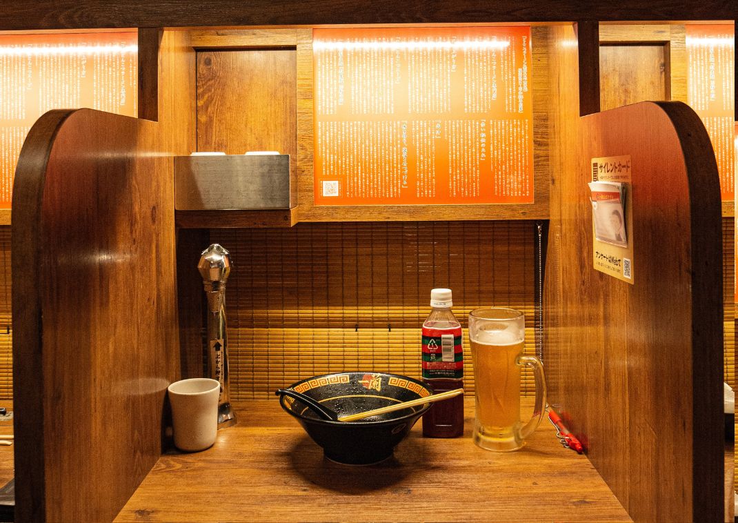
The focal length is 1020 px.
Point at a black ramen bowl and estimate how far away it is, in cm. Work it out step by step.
Position in the image: (352, 401)
Edges: (289, 414), (430, 406)
Size in pixels = √((430 - 289)² + (414 - 406)²) = 141 px
True size ≈ 19.8 cm
Distance = focal length · true size / size in pixels = 1020 · 19.8 / 141 = 143.2 cm
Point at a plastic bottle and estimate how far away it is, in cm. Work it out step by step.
Position in the image: (442, 367)
Edges: (441, 289), (445, 437)
Size in pixels = √((445 - 441)² + (437 - 289)²) = 148 px
True size ≈ 21.2 cm
Distance = focal length · true size / size in pixels = 1020 · 21.2 / 148 = 146.1 cm
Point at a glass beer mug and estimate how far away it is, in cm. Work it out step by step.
Position in the image: (503, 379)
Edges: (496, 308), (507, 450)
Size in pixels = √((507 - 496)² + (450 - 308)²) = 142 px
True size ≈ 19.9 cm
Distance = focal length · true size / size in pixels = 1020 · 19.9 / 142 = 142.9 cm
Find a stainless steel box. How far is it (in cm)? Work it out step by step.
Position in the image: (233, 182)
Edges: (174, 182), (296, 184)
Size in pixels = √((296 - 174)² + (184 - 182)²) = 122 px
True size ≈ 17.9 cm
Distance = focal length · true size / size in pixels = 1020 · 17.9 / 122 = 149.7 cm
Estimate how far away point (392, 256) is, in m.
1.661
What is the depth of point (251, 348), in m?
1.676
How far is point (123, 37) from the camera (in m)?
1.595
